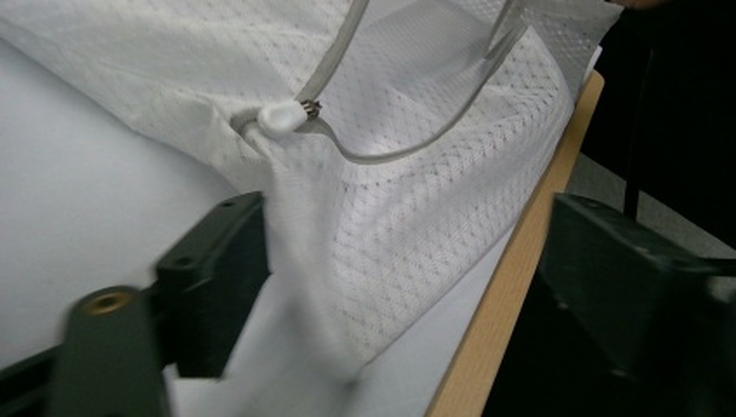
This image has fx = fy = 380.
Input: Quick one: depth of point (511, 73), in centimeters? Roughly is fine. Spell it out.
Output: twenty-seven centimetres
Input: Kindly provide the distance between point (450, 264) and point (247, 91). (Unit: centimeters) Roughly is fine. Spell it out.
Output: twelve centimetres
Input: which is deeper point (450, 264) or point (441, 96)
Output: point (441, 96)
